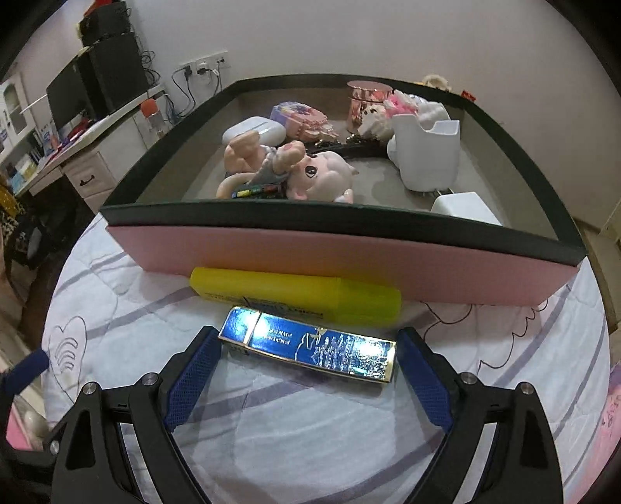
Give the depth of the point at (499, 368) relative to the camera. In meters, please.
0.089
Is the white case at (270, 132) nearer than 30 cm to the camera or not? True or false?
true
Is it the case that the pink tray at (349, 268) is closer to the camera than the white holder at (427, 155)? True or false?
true
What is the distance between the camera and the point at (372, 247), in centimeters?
8.7
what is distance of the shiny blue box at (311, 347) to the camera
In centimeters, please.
9.7
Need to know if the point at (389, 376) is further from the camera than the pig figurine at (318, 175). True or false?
false
